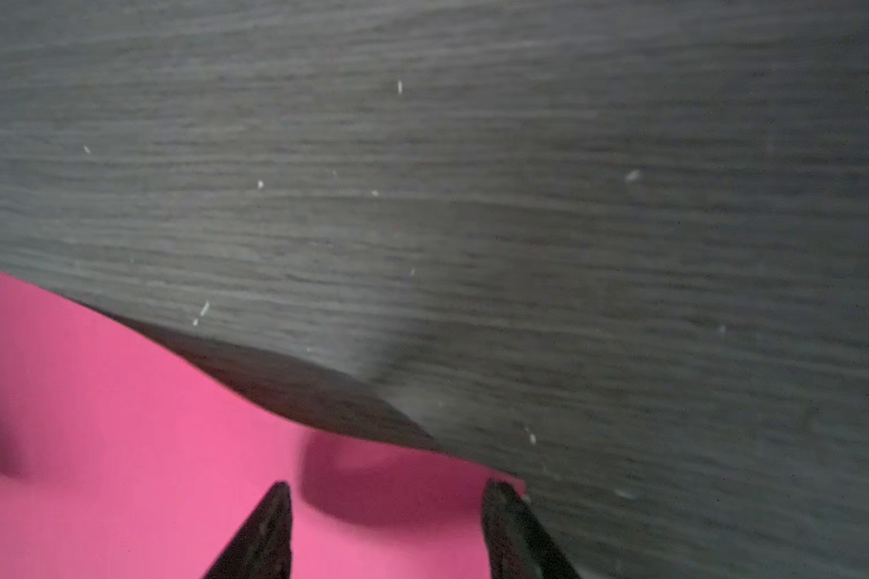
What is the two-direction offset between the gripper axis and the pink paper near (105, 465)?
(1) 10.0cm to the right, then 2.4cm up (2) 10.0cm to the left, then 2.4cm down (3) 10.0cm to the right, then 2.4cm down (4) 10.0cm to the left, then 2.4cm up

2

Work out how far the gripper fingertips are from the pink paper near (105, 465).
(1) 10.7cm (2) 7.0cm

1

